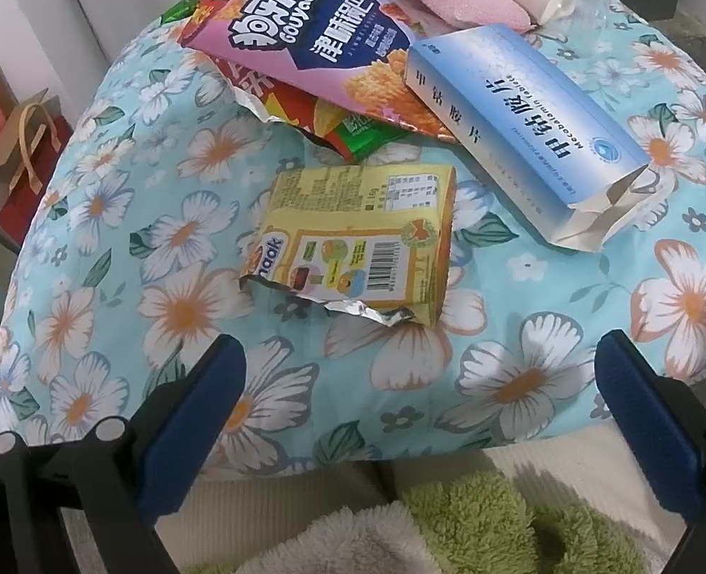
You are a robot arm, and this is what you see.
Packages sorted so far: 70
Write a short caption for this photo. Snack packets and a box on floral cloth
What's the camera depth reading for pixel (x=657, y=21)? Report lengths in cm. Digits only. 98.9
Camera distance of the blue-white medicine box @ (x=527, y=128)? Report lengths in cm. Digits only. 17.0
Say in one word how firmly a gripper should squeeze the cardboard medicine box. Gently
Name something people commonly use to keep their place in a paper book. A bookmark
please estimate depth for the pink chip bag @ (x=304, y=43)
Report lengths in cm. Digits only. 22.9
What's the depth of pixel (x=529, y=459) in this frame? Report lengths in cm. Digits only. 18.7
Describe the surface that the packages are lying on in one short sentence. They are lying on a light blue cloth printed with large flowers.
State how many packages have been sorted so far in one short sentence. So far, 70 packages have been sorted.
